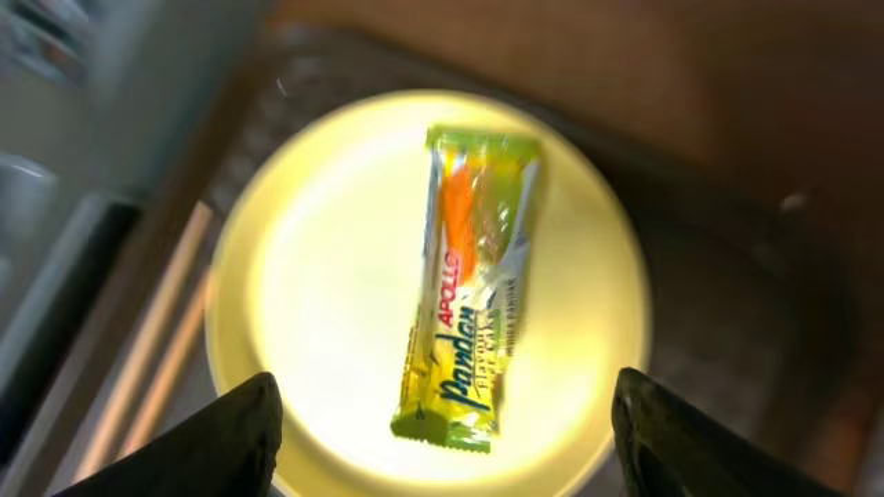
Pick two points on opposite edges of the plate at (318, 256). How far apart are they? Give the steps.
True span ≈ 18.6 cm
Opposite edges: (213, 293), (645, 293)
Span in the image = 645 - 213 = 432 px
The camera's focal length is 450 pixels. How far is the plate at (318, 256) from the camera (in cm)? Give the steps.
Depth = focal length * true span / span in the image = 450 * 18.6 / 432 = 19.4 cm
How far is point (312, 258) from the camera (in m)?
0.212
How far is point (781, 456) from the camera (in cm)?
17.9
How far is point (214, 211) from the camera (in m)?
0.228
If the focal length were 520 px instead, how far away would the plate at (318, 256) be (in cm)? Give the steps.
Depth = focal length * true span / span in the image = 520 * 18.6 / 432 = 22.4 cm
